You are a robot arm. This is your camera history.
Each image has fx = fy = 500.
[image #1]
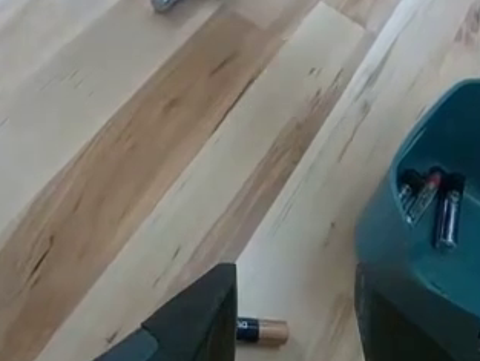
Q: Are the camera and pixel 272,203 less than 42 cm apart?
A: yes
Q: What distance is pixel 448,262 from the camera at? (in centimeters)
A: 24.5 cm
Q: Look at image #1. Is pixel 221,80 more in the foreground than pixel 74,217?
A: no
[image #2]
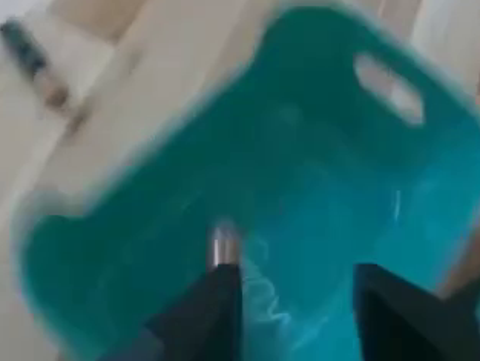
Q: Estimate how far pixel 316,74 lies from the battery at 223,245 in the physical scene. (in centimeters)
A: 8.3 cm
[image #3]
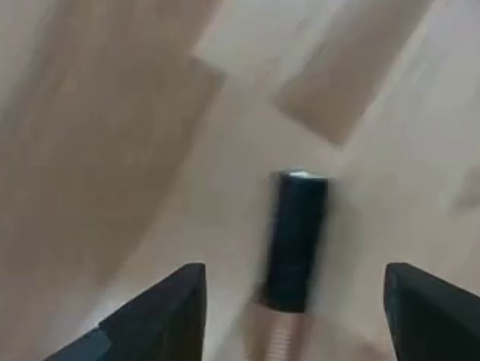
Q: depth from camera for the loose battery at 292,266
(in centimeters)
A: 11.9 cm
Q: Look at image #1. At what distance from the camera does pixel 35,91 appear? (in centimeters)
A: 24.2 cm
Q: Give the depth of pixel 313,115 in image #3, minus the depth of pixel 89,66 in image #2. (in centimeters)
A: -10.8 cm
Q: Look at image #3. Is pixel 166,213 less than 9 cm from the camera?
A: no
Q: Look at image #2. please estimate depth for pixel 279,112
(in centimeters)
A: 23.0 cm
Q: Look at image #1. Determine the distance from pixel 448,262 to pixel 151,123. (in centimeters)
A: 16.4 cm
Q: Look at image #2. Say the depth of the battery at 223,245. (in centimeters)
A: 20.9 cm
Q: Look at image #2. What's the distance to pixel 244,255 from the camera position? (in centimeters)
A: 21.0 cm
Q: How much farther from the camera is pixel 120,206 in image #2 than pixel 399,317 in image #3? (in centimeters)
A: 10.0 cm
